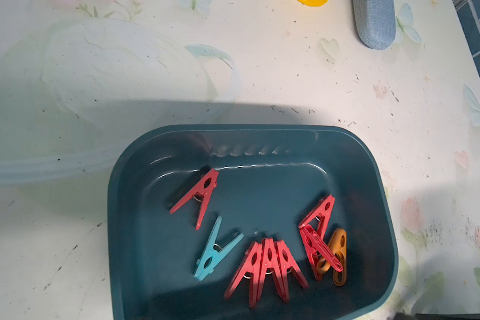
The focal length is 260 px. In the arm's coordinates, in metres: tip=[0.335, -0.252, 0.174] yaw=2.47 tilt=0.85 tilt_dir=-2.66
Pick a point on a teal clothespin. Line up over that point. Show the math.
Teal clothespin: pixel (211, 257)
Where the gripper would land: (201, 281)
Error right in the image ≈ 0.008 m
Error up in the image ≈ 0.019 m
Image right, in the arm's axes = (cos(yaw), sin(yaw)) = (cos(2.47), sin(2.47)) = (-0.783, 0.622)
Image up, in the arm's axes = (-sin(yaw), cos(yaw)) = (-0.622, -0.783)
Move = error right × image right + error up × image up = 0.008 × (-0.783, 0.622) + 0.019 × (-0.622, -0.783) = (-0.018, -0.010) m
Target = tip + move = (0.335, -0.252) + (-0.018, -0.010) = (0.317, -0.262) m
Distance to move = √((-0.018)² + (-0.010)²) = 0.021 m
Already lined up (within 0.02 m)? 0.021 ≥ 0.02, so no
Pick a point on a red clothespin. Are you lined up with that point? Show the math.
Red clothespin: pixel (201, 190)
Where the gripper would land: (201, 281)
Error right in the image ≈ -0.005 m
Error up in the image ≈ 0.075 m
Image right, in the arm's axes = (cos(yaw), sin(yaw)) = (cos(2.47), sin(2.47)) = (-0.783, 0.622)
Image up, in the arm's axes = (-sin(yaw), cos(yaw)) = (-0.622, -0.783)
Move = error right × image right + error up × image up = -0.005 × (-0.783, 0.622) + 0.075 × (-0.622, -0.783) = (-0.043, -0.062) m
Target = tip + move = (0.335, -0.252) + (-0.043, -0.062) = (0.292, -0.314) m
Distance to move = √((-0.043)² + (-0.062)²) = 0.075 m
Lined up (within 0.02 m)? 0.075 ≥ 0.02, so no
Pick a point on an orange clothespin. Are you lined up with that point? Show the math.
Orange clothespin: pixel (338, 243)
Where the gripper would land: (201, 281)
Error right in the image ≈ 0.143 m
Error up in the image ≈ 0.032 m
Image right, in the arm's axes = (cos(yaw), sin(yaw)) = (cos(2.47), sin(2.47)) = (-0.783, 0.622)
Image up, in the arm's axes = (-sin(yaw), cos(yaw)) = (-0.622, -0.783)
Move = error right × image right + error up × image up = 0.143 × (-0.783, 0.622) + 0.032 × (-0.622, -0.783) = (-0.132, 0.064) m
Target = tip + move = (0.335, -0.252) + (-0.132, 0.064) = (0.203, -0.188) m
Distance to move = √((-0.132)² + 0.064²) = 0.147 m
Lined up (within 0.02 m)? 0.147 ≥ 0.02, so no
